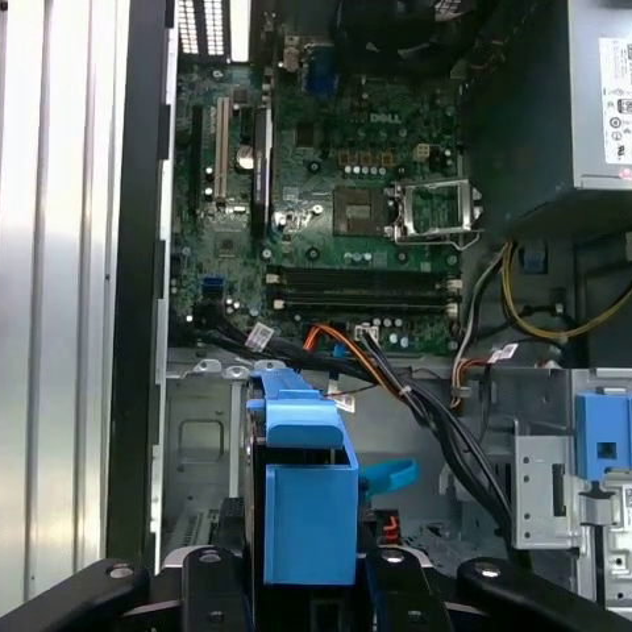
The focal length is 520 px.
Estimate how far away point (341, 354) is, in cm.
39.1
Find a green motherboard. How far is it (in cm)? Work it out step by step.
Location: (353, 144)
Opposite edges: (308, 325), (326, 88)
Apparent size = √((326 − 308)² + (325 − 88)²) = 238 px
Physical size ≈ 20.7 cm
Distance = focal length × physical size / apparent size = 520 × 20.7 / 238 = 45.2 cm
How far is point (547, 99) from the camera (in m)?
0.330
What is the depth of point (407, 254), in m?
0.439
